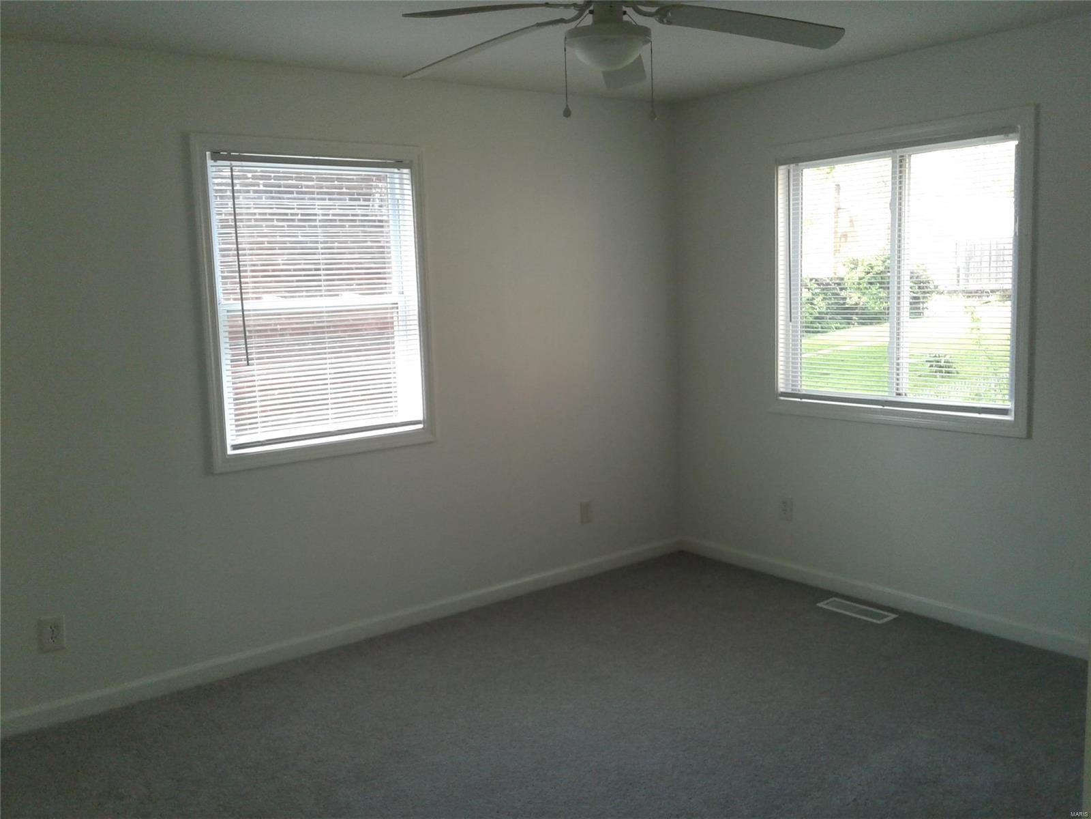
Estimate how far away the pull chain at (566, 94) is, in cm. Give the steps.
Opposite edges: (565, 40), (564, 118)
Real size ≈ 21.0 cm
Apparent size = √((565 − 564)² + (118 − 40)²) = 78 px
Focal length ≈ 1010 px
Depth = focal length × real size ÷ apparent size = 1010 × 21.0 ÷ 78 = 271.9 cm
